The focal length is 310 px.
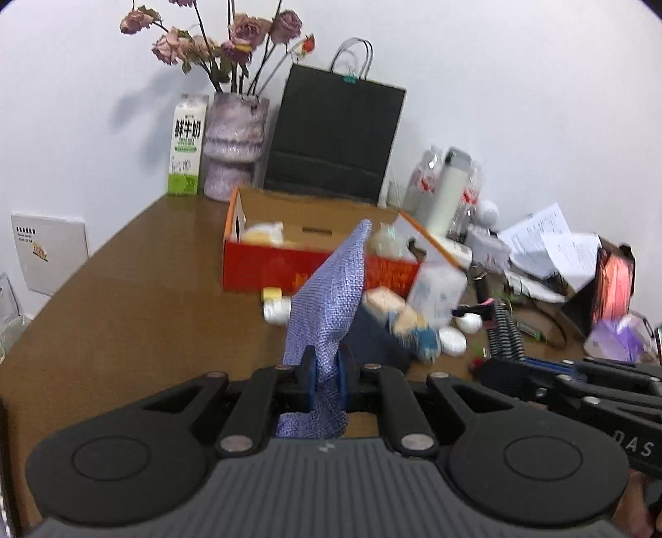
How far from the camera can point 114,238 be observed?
15.99 inches

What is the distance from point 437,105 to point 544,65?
41.1 centimetres

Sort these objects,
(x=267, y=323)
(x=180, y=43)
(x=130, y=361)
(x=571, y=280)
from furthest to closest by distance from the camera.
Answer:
(x=571, y=280) > (x=180, y=43) > (x=267, y=323) > (x=130, y=361)

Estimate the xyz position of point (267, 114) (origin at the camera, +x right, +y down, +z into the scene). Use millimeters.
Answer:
(-142, -374, 631)

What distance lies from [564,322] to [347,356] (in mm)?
617

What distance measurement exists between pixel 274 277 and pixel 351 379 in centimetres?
26.9

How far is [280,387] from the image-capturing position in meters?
0.094

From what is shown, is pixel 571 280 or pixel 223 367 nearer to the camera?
pixel 223 367

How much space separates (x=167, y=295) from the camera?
32.8 centimetres

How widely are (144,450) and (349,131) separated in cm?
64.1

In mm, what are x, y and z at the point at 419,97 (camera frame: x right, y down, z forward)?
(220, -442, 644)

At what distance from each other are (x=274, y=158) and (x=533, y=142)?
2.402 feet

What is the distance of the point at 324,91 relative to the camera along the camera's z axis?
54.7cm

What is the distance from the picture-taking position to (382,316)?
13.58 inches

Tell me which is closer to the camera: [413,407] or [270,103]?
[413,407]

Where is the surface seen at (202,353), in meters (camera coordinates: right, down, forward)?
(-0.120, 0.071, 0.270)

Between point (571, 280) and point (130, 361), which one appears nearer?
point (130, 361)

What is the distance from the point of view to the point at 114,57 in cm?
50.3

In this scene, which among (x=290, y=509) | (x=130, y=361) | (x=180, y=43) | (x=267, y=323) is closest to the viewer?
(x=290, y=509)

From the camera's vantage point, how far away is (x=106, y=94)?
552mm

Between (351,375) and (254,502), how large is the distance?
6.6 cm

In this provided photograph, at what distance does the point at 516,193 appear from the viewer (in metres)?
0.775

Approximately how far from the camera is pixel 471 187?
0.723 meters
